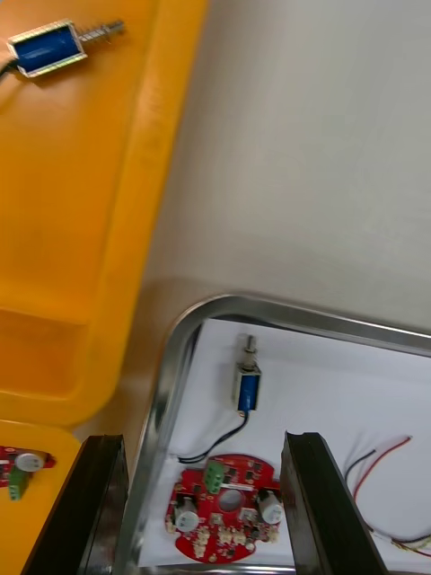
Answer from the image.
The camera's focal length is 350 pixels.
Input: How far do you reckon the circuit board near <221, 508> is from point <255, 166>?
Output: 24.5 cm
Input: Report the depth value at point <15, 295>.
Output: 20.3 cm
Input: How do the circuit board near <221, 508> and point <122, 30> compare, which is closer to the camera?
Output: point <122, 30>
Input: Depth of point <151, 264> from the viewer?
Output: 21.1 cm
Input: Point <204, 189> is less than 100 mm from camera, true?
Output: no
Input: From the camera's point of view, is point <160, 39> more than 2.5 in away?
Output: yes
